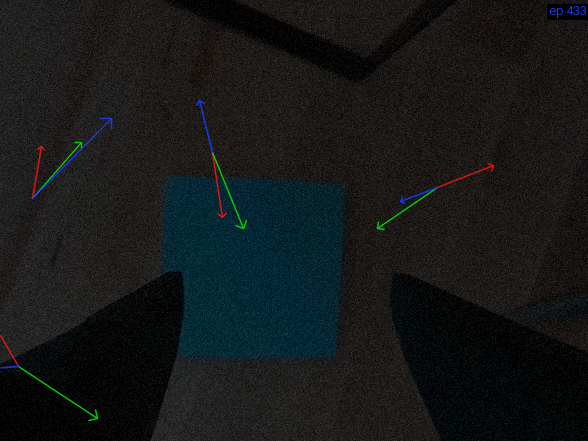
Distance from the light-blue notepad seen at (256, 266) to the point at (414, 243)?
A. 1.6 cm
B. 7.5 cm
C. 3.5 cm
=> B
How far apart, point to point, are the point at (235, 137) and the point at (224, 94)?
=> 1.9 cm
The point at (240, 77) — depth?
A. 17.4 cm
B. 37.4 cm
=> A
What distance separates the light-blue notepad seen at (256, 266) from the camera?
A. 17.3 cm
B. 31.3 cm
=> A
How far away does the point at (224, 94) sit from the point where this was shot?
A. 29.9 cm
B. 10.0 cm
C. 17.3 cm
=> C
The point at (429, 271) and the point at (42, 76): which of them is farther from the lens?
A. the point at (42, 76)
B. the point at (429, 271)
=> B
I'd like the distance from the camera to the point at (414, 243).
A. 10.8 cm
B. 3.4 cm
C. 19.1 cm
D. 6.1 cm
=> C
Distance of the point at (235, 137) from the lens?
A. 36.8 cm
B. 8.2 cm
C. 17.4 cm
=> C
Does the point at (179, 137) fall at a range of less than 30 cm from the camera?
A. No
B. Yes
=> B
